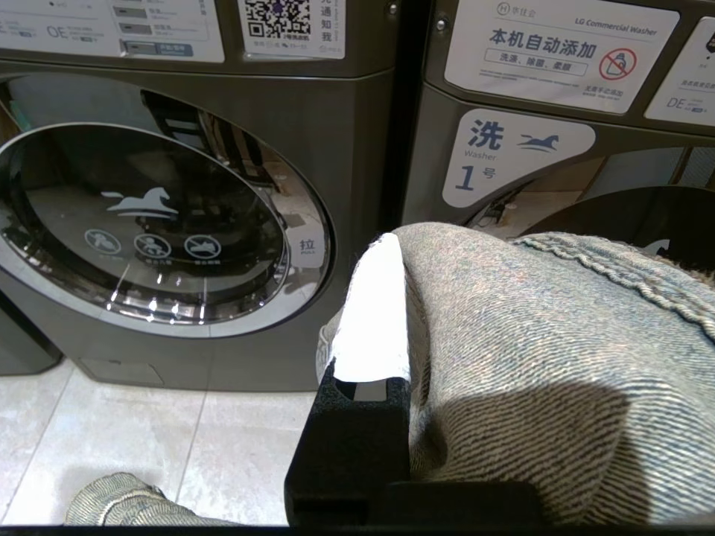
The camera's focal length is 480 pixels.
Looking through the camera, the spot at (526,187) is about 23.4 in away.
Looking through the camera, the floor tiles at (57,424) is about 45.3 in away.
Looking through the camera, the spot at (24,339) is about 43.7 in away.
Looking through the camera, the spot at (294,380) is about 45.2 in away.
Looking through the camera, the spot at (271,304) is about 34.4 in away.
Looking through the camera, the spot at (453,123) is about 21.2 in away.
